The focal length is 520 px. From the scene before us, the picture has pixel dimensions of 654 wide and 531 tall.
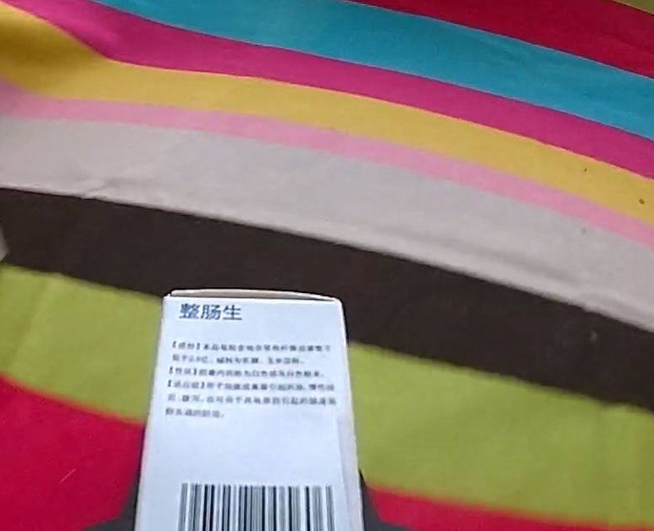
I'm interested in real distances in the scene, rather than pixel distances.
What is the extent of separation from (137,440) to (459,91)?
226 mm

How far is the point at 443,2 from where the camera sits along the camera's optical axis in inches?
11.31

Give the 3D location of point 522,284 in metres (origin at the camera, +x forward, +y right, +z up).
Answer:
(0.173, 0.068, -0.004)

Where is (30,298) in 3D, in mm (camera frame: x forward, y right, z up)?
(141, -90, -8)

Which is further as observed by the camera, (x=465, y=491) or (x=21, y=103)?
(x=21, y=103)

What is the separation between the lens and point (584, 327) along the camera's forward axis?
16.5 cm

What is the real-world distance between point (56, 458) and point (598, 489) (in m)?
0.147

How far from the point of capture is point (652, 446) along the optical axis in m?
0.136

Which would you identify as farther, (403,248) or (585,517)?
(403,248)

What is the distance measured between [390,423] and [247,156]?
11.9 cm

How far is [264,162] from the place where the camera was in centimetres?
20.0

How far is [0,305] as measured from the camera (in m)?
0.138

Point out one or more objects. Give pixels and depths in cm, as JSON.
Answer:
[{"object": "white medicine box", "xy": [251, 444], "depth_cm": 8.8}]

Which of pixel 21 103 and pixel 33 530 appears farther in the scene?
pixel 21 103

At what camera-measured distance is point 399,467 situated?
0.401ft

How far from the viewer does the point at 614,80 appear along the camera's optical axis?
277 millimetres

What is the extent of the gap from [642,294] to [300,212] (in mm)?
138

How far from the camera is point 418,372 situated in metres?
0.143
